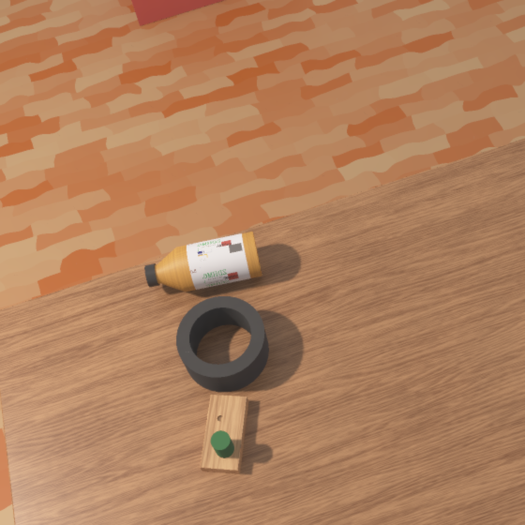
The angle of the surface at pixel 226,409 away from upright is 90°.
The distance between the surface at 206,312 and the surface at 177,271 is 2.7 inches.
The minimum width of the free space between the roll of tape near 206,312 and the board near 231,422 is 0.4 inches.
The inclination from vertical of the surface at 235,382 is 0°.
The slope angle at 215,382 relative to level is 90°.
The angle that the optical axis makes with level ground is 58°.
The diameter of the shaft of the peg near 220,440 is 0.9 inches.
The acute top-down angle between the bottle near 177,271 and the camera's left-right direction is 10°.
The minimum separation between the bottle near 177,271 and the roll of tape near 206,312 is 1.2 inches.
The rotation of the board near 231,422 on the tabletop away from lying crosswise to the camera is 84°.
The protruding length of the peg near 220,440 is 1.2 inches.
